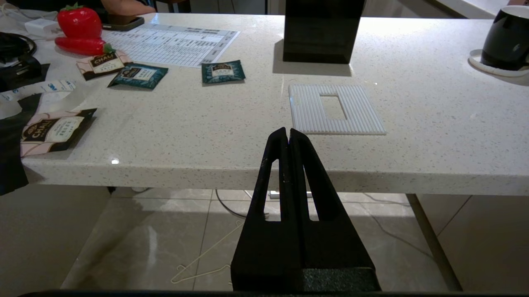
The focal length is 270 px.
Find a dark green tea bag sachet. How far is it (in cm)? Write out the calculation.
Position in the image: (219, 72)
Edges: (202, 74), (242, 69)
Size in the image = sqrt((242 - 202)^2 + (74 - 69)^2) = 40 px
Actual size: about 7.3 cm
Distance from the camera = focal length * actual size / size in the image = 270 * 7.3 / 40 = 49.3 cm
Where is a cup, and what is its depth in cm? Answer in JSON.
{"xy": [506, 46], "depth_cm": 48.7}
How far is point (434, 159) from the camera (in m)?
0.34
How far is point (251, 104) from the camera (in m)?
0.42
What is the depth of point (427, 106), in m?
0.43
